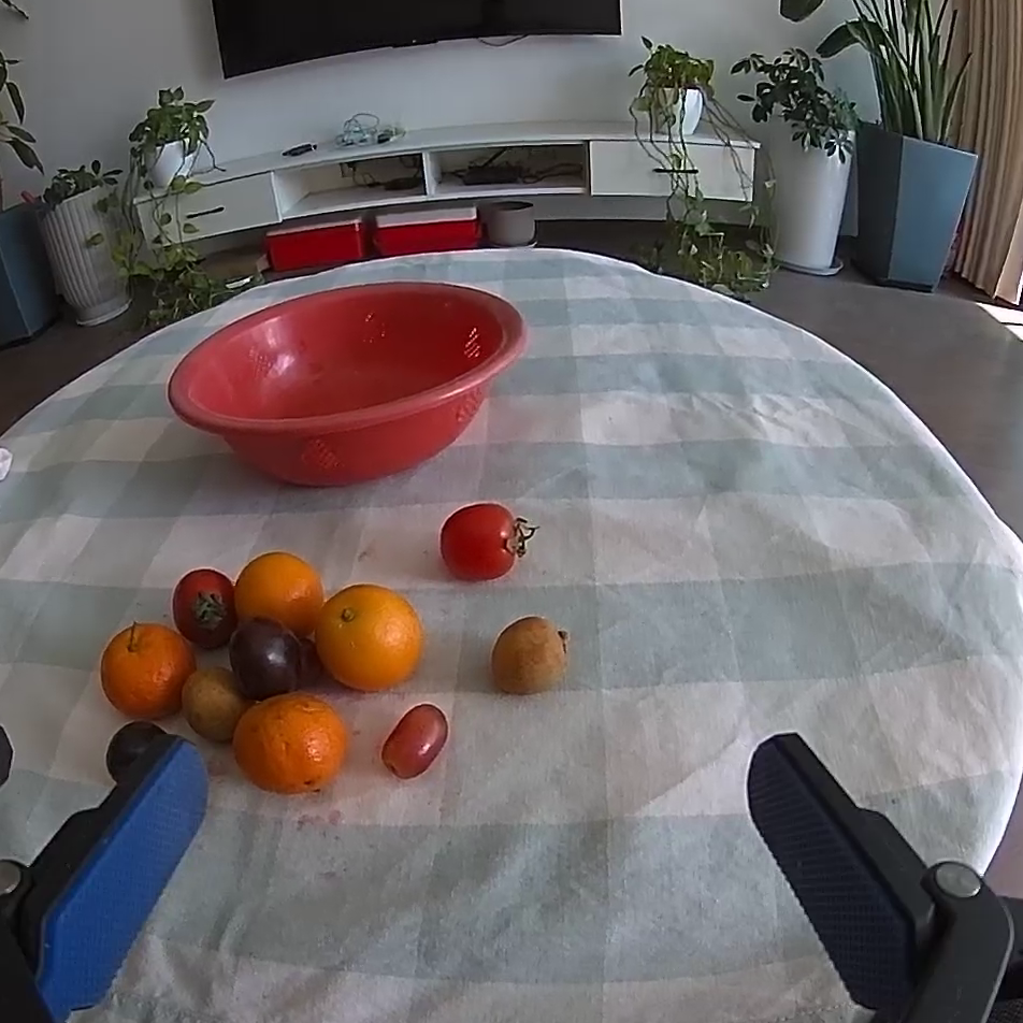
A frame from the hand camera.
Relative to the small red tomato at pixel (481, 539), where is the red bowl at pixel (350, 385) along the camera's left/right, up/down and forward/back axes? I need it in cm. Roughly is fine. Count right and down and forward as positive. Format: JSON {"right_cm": -8, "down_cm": -10, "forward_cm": 15}
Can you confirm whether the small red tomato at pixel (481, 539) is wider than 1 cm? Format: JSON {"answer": true}
